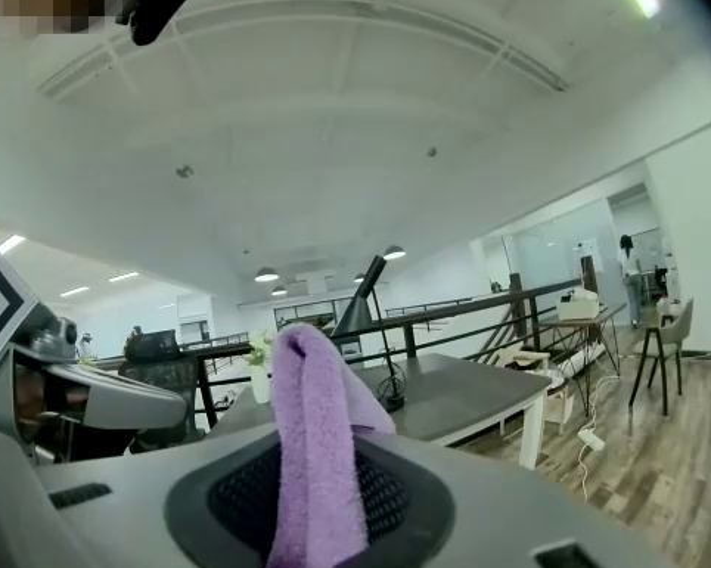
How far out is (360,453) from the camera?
6.6cm

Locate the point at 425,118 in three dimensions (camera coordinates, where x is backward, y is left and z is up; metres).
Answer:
(-2.757, -1.028, 2.280)

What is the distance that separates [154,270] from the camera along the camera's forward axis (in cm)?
271.1

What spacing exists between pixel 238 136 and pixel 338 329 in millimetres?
2841

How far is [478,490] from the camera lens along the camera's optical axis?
43 millimetres

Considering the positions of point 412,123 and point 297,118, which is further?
point 412,123

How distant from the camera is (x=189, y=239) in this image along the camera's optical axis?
323.8 cm

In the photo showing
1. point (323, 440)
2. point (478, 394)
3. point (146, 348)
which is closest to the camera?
point (323, 440)

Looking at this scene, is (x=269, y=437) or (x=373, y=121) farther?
(x=373, y=121)

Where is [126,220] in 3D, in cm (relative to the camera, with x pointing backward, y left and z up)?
(-185.7, 278.3, 91.0)

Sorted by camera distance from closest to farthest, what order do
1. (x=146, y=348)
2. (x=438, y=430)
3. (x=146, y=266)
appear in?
(x=438, y=430), (x=146, y=348), (x=146, y=266)

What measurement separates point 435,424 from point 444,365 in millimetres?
589

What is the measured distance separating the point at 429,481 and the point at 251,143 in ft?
10.798

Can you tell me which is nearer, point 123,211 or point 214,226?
point 123,211

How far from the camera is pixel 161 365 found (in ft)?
2.778

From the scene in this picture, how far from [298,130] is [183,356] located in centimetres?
285.1

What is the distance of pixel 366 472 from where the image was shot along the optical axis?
0.062 meters

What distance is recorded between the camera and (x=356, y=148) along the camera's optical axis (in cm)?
305.5

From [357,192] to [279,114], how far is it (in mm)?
2039

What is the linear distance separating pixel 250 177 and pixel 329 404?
11.845 feet

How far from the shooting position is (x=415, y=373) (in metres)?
1.012

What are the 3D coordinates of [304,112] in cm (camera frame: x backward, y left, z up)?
(-230.1, 52.3, 206.6)

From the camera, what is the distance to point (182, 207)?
8.814 feet
